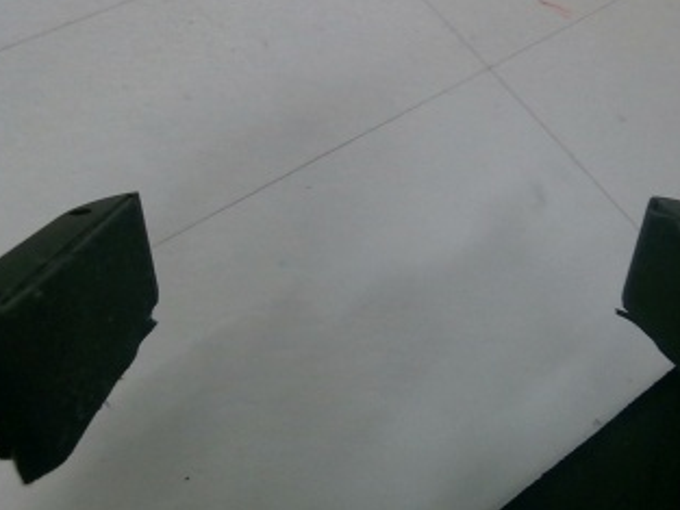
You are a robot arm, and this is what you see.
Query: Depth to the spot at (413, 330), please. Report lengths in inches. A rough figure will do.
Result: ~5 inches.
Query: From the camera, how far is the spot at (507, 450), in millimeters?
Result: ~115 millimeters.
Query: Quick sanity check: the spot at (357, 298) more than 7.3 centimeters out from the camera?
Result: Yes.
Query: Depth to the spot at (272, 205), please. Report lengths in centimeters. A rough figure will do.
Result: ~14 centimeters.
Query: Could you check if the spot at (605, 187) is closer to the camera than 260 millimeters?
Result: Yes.
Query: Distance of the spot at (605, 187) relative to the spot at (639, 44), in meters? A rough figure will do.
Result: ~0.07 meters.
